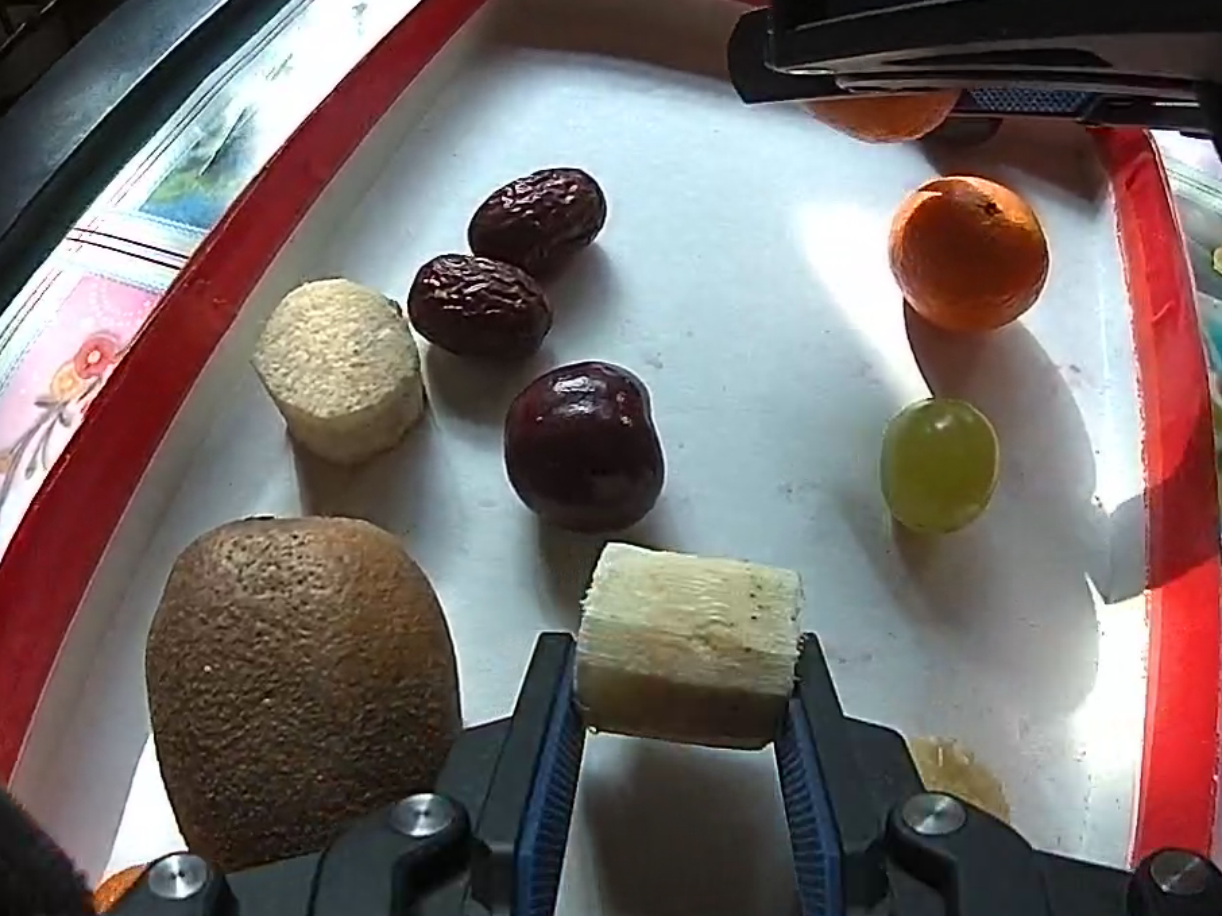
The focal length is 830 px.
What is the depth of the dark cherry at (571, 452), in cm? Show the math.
Actual size ≈ 2.6 cm
Edges: (508, 469), (655, 431)
Apparent size = sqrt((655 - 508)^2 + (469 - 431)^2) = 152 px
Distance = focal length * actual size / apparent size = 830 * 2.6 / 152 = 14.2 cm
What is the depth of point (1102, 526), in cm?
16.5
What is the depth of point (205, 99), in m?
0.212
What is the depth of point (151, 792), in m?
0.116
